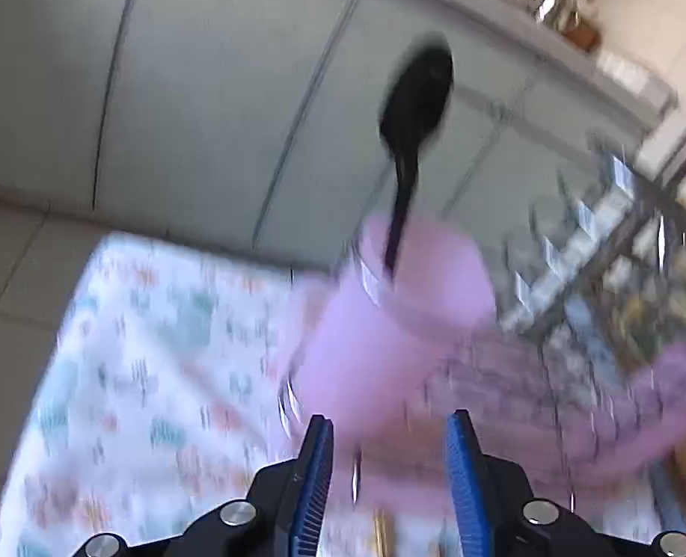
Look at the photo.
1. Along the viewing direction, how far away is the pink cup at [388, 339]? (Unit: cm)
17.9 centimeters.
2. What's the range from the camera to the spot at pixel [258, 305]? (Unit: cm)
34.8 centimeters.
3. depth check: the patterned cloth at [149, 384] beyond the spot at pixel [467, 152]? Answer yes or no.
No.
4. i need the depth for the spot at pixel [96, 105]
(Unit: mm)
780 millimeters.
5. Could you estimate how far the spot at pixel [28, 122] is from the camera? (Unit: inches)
30.4 inches.
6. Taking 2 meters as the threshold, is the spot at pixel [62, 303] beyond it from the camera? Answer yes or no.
No.
